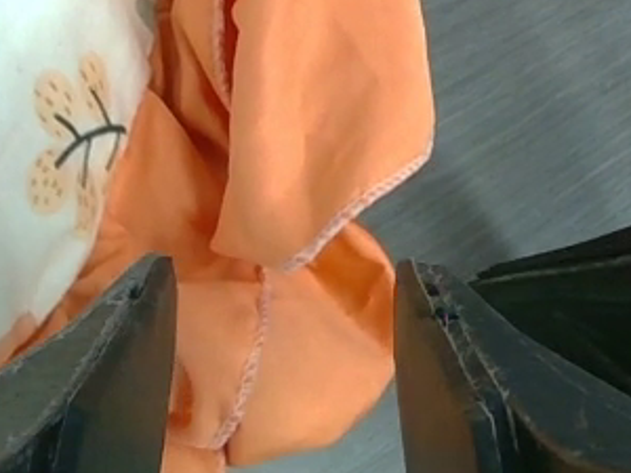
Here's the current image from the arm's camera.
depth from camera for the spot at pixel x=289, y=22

0.191 m

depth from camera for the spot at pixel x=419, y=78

0.200 m

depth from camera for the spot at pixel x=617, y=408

0.087 m

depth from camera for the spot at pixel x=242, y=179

0.194 m

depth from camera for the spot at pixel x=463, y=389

0.096 m

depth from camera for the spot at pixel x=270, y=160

0.191 m

